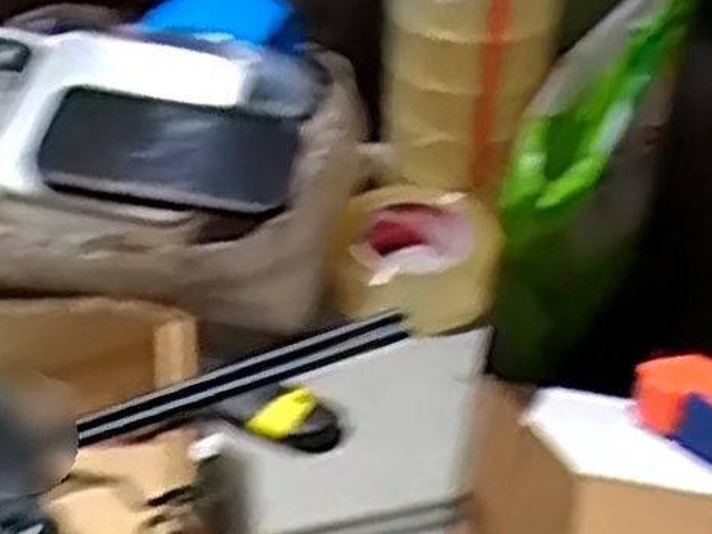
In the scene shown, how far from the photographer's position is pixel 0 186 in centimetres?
75.1

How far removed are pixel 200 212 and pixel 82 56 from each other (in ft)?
0.584

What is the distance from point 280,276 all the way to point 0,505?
0.734 ft

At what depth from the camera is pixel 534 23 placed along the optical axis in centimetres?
79.7

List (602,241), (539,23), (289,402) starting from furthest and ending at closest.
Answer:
1. (602,241)
2. (539,23)
3. (289,402)

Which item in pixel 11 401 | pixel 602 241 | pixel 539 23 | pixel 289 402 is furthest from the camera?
pixel 602 241

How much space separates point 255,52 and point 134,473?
0.374m

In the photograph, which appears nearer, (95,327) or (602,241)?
(95,327)

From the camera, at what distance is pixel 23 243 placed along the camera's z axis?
76.9 centimetres

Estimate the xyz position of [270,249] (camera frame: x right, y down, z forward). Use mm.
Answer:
(-53, -11, 729)

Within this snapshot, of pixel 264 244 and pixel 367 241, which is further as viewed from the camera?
pixel 367 241

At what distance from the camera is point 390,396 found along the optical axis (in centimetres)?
76.7

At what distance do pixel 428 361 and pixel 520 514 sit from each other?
0.114m

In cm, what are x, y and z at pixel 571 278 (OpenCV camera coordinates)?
(17.2, 0.9, 92.6)

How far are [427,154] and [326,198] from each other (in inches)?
4.24

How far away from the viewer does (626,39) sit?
785mm

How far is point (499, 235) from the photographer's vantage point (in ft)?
2.733

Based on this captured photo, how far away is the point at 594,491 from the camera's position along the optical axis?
0.784 metres

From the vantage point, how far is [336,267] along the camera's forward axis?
802mm

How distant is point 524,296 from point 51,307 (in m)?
0.381

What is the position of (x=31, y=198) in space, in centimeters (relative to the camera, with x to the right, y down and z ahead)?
(-20.4, -4.3, 74.9)

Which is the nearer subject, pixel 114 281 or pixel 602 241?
pixel 114 281

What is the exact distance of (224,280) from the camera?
29.25 inches
